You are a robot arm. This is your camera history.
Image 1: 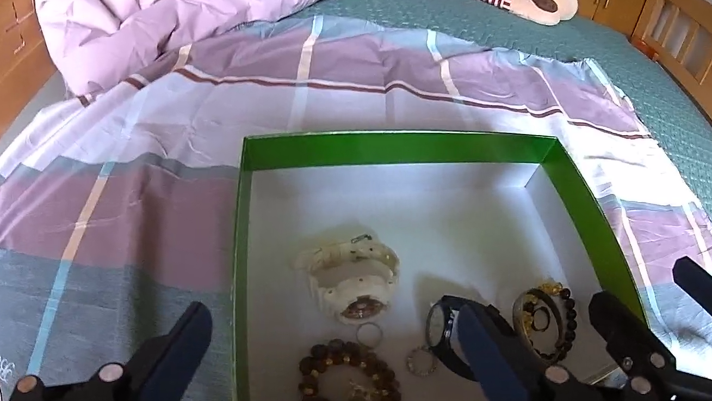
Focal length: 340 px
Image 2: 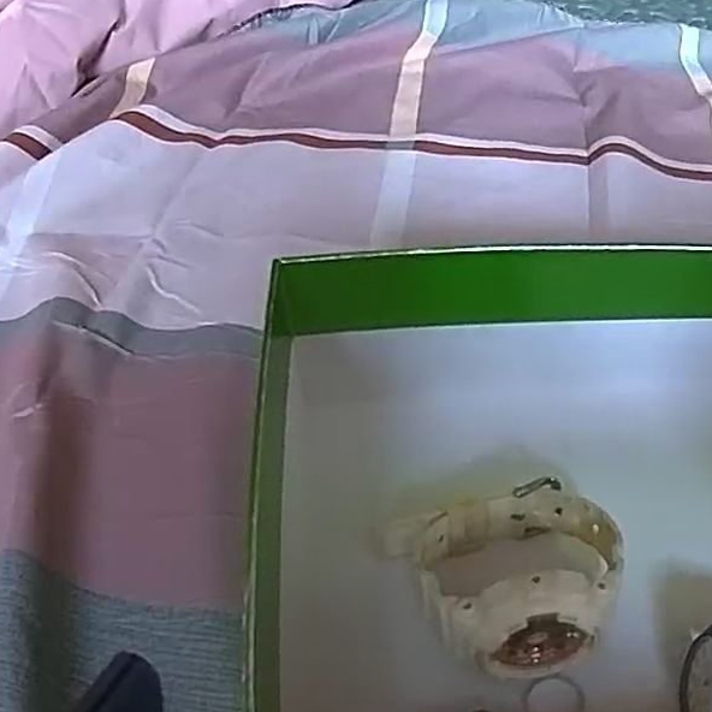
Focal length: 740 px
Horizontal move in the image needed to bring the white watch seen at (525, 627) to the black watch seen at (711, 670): right.
